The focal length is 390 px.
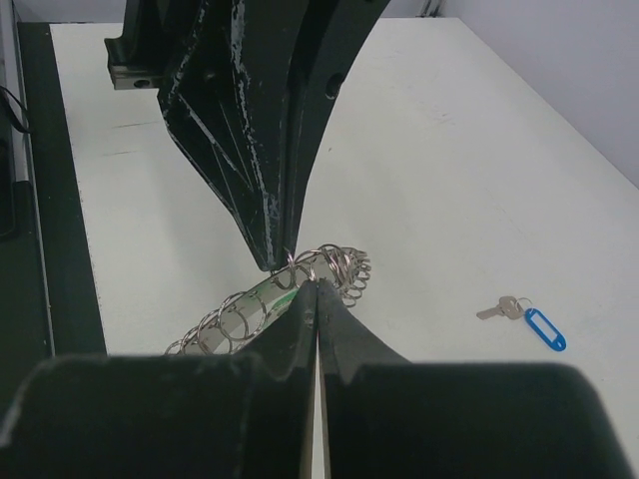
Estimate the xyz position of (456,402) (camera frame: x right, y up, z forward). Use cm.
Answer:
(1.1, -1.3, 3.1)

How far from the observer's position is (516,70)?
0.692 metres

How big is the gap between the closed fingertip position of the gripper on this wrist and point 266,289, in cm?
3.2

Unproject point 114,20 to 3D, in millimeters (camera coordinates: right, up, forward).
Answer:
(-306, 333, 572)

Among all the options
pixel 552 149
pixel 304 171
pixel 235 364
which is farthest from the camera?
pixel 552 149

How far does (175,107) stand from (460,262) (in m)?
0.340

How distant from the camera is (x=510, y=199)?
1.610ft

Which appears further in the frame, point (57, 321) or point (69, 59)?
point (69, 59)

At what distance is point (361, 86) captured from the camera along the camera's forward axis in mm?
563

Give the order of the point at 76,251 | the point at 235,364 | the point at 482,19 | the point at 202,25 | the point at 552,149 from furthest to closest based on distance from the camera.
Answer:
the point at 482,19 > the point at 552,149 > the point at 76,251 > the point at 202,25 > the point at 235,364

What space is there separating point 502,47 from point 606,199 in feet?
1.149

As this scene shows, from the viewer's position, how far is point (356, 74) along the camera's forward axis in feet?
1.903

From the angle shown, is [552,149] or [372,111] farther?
[552,149]

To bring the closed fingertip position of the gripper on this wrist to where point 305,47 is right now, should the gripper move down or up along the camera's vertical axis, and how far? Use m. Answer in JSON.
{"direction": "up", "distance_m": 0.081}

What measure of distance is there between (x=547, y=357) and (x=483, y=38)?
628mm

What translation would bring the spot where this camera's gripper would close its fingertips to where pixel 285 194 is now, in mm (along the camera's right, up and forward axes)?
(-13, 38, 5)

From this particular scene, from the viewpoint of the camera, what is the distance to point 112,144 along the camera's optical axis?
41.0 cm

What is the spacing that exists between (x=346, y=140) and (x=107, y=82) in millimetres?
296

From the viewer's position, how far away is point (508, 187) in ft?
1.653

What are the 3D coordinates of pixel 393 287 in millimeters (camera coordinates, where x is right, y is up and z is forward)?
(71, -42, 380)

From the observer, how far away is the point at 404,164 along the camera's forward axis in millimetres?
485

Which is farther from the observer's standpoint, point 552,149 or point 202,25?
point 552,149

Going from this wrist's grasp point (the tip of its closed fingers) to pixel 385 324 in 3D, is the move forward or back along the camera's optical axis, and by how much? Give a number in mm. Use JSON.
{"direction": "forward", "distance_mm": 206}

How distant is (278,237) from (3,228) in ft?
0.984

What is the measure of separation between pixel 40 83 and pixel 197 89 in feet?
1.388

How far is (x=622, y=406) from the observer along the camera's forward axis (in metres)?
0.358

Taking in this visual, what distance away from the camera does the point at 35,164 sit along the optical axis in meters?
0.379
